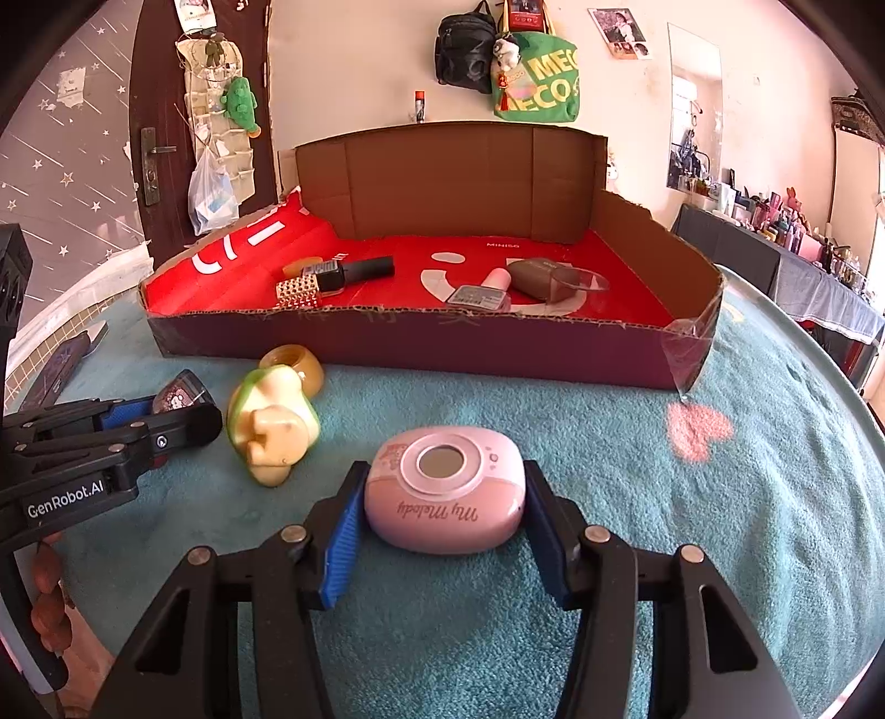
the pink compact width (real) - 4.8 cm.
